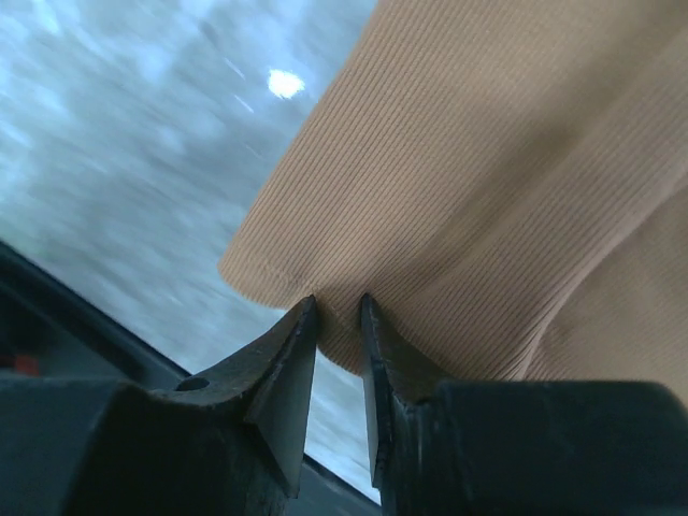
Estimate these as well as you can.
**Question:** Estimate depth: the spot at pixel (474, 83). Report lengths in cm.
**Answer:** 11.5 cm

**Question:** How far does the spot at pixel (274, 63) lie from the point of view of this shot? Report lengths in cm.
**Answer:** 13.2 cm

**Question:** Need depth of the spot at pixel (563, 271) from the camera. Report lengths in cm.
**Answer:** 11.6 cm

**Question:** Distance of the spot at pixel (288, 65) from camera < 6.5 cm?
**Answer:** no

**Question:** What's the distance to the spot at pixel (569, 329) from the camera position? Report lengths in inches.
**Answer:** 5.1 in

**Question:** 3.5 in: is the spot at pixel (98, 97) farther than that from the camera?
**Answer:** yes

